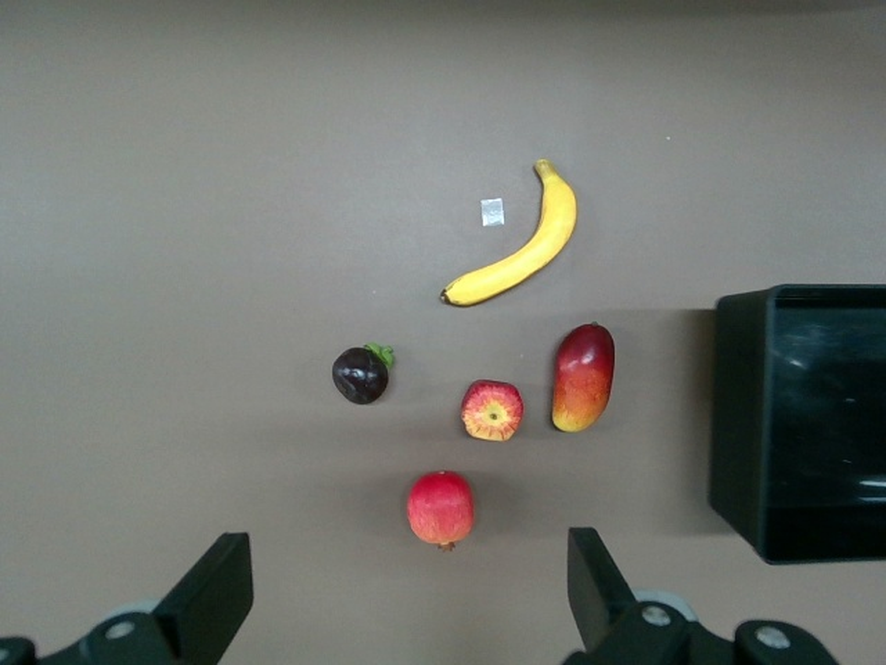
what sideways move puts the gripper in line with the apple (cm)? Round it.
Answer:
right: 6
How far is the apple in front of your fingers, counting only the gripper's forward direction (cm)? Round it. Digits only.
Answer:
40
